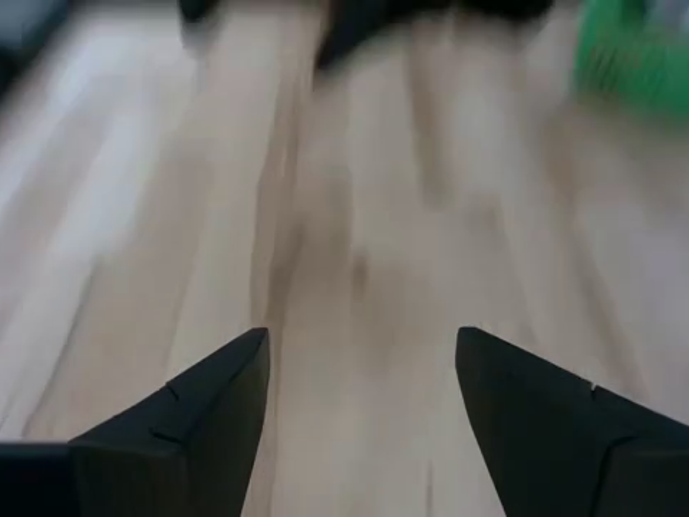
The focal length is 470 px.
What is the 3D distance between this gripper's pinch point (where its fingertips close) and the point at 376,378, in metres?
0.113

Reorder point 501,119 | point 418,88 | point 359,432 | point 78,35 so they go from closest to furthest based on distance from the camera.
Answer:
point 359,432 → point 501,119 → point 418,88 → point 78,35

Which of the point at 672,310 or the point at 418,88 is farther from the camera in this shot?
the point at 418,88

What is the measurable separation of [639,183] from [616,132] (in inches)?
2.01

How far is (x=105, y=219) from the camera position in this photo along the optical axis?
0.278 meters

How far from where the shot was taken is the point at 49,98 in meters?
0.358

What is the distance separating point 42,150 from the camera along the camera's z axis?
31.9cm

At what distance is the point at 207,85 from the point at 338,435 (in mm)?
294

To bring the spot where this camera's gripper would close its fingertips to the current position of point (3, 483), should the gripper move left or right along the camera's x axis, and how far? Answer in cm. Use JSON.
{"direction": "left", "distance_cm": 3.1}

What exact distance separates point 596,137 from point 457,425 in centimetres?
23.7

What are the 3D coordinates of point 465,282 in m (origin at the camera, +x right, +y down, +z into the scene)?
(0.065, 0.013, 0.252)

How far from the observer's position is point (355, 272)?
0.255 m

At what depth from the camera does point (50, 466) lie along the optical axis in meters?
0.034

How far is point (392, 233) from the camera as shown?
10.74 inches

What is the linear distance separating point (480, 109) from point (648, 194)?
0.409 feet

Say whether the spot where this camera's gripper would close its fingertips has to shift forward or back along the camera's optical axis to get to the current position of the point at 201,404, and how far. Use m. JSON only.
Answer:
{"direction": "back", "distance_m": 0.043}

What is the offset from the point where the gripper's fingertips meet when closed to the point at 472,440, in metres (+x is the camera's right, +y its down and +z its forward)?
(0.050, 0.058, 0.090)

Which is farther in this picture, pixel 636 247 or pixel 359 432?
pixel 636 247

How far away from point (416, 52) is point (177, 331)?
1.012ft

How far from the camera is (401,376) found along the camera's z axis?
21.8cm

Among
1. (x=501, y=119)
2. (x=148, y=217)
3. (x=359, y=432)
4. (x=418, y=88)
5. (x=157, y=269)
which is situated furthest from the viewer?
(x=418, y=88)

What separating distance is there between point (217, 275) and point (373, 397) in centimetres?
10.7

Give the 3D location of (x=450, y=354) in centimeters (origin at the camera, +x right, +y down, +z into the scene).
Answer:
(5.0, 4.6, 22.5)

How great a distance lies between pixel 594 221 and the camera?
0.279m

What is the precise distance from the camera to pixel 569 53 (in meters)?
0.399

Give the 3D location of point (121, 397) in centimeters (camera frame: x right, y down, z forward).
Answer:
(-10.3, 6.4, 20.9)

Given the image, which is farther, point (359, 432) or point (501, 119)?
point (501, 119)
